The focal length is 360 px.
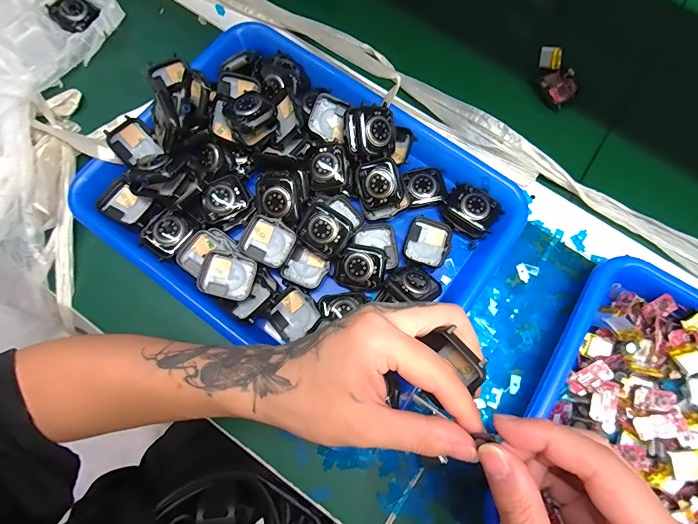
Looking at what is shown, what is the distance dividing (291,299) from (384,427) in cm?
15.2

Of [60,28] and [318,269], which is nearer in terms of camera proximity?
[318,269]

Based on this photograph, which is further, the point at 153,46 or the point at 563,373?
the point at 153,46

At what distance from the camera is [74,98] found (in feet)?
1.156

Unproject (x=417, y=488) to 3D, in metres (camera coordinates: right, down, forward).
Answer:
(0.053, 0.176, 0.282)

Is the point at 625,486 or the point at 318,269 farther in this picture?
the point at 318,269

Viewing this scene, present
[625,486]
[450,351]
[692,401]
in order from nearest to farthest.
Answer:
[625,486], [450,351], [692,401]

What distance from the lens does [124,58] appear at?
0.370 meters

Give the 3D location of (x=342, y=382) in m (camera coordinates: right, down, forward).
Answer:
(-0.003, 0.061, 0.183)

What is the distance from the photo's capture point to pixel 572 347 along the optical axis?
0.279 meters

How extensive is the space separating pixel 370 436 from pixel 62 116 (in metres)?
0.406

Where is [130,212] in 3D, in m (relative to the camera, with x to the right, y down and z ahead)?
(-0.193, -0.044, 0.319)

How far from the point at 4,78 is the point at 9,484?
0.327m

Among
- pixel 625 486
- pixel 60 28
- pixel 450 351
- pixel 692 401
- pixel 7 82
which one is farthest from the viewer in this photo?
pixel 60 28

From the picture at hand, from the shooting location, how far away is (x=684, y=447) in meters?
0.245

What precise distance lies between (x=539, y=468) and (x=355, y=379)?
0.338 feet

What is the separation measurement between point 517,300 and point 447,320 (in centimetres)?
15.3

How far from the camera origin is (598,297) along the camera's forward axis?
0.952 ft

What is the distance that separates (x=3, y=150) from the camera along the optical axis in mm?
322

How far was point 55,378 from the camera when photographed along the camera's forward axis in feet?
0.809

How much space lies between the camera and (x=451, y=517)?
27.7 centimetres

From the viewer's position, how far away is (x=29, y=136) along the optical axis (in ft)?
1.078

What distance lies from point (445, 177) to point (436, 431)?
0.231 m
